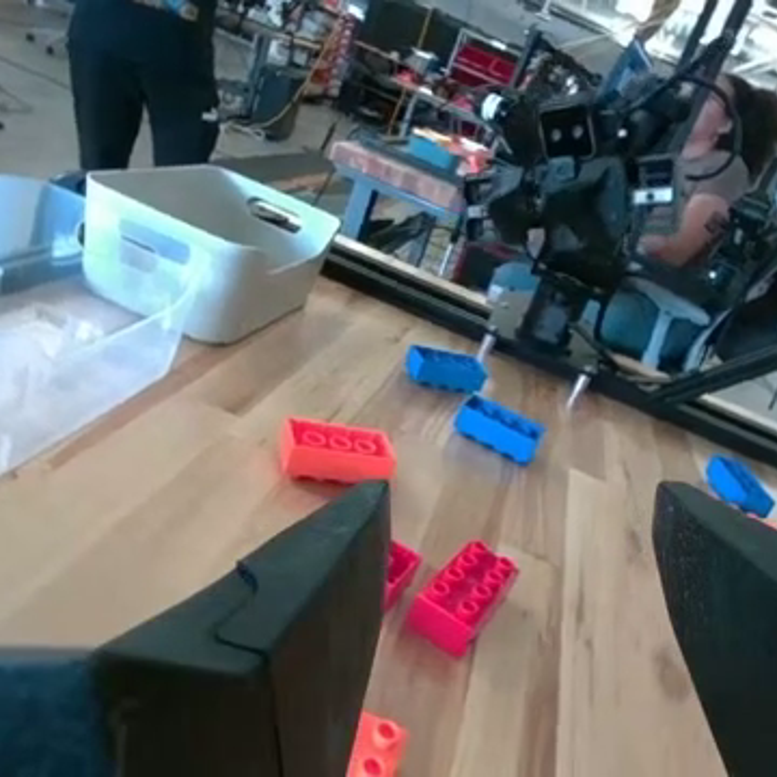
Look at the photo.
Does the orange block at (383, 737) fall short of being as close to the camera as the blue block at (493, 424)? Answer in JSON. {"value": "no"}
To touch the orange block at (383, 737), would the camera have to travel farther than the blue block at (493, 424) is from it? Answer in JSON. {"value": "no"}
